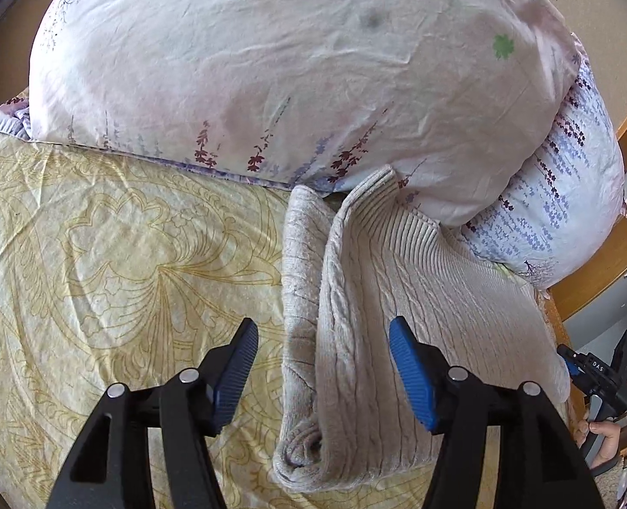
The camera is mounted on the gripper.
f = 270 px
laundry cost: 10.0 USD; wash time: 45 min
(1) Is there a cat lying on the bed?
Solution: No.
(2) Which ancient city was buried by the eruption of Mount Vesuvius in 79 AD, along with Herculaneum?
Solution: Pompeii was buried along with Herculaneum.
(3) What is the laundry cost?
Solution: 10.0 USD
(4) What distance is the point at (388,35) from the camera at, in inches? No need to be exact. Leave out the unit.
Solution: 4
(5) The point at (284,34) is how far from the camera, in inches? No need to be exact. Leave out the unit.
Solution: 4
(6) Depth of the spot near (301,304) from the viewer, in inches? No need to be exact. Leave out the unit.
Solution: 6
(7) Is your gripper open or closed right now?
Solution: It's open.
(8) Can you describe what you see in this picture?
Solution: A beige cable-knit garment lies partly folded on a yellow patterned bedspread in front of pillows with floral prints, with your black and blue gripper fingers in the foreground and another gripper held by a hand at the right edge.
